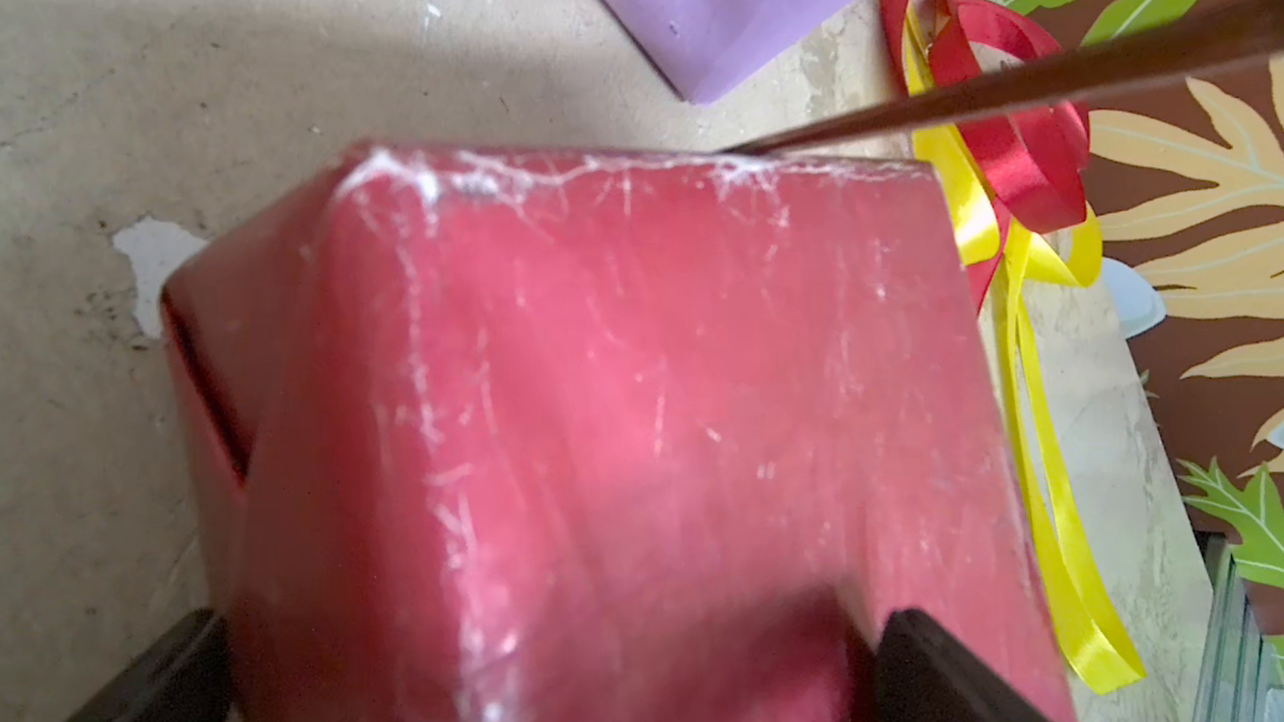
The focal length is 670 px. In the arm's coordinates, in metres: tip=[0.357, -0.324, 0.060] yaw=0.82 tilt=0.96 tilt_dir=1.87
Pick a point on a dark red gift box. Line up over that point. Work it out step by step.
Dark red gift box: pixel (626, 428)
Where the gripper would land: (564, 652)
Gap right in the image ≈ -0.013 m (measured in the arm's xy plane; from this camera angle, the point appears right of the landing spot)
Gap up in the image ≈ 0.025 m
Image right, in the arm's axes = (cos(yaw), sin(yaw)) = (cos(0.82), sin(0.82)) = (0.682, 0.731)
Image up, in the arm's axes = (-sin(yaw), cos(yaw)) = (-0.731, 0.682)
Move = gap right · image right + gap up · image up = -0.013 · (0.682, 0.731) + 0.025 · (-0.731, 0.682) = (-0.027, 0.008) m
Goal = tip + move = (0.357, -0.324) + (-0.027, 0.008) = (0.330, -0.316) m
Distance to move = √((-0.027)² + 0.008²) = 0.028 m
Lined up to begin with (within 0.02 m)? 0.028 ≥ 0.02, so no
